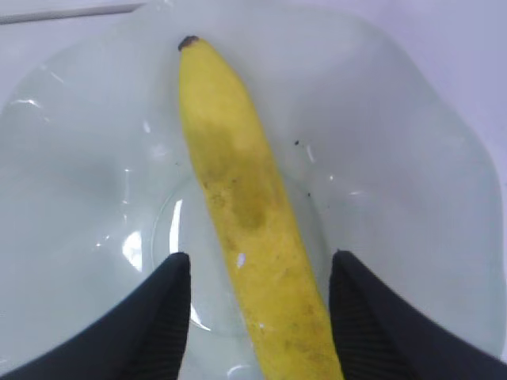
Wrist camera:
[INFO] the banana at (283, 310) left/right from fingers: right 0.010 meters
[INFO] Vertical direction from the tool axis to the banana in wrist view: down
